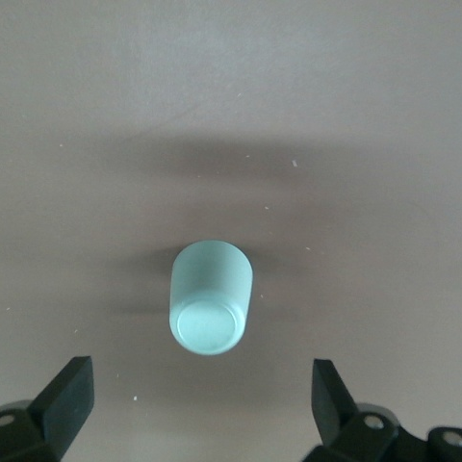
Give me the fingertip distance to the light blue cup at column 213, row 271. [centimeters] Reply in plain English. The fingertips are 13.3 centimetres from the light blue cup at column 213, row 271.
